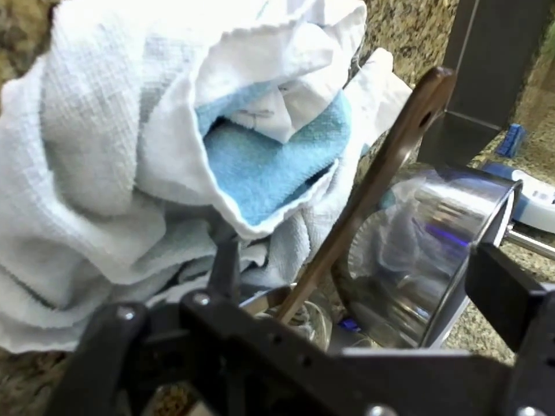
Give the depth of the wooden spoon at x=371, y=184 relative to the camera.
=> about 181mm
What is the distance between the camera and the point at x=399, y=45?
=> about 373mm
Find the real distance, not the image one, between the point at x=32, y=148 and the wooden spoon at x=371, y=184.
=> about 126mm
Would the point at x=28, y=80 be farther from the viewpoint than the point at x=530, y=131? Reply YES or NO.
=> NO
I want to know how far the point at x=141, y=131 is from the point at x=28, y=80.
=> about 36mm
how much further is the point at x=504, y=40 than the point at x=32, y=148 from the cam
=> about 790mm
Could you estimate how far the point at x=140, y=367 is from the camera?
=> about 107mm
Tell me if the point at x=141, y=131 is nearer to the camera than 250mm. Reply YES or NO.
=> YES
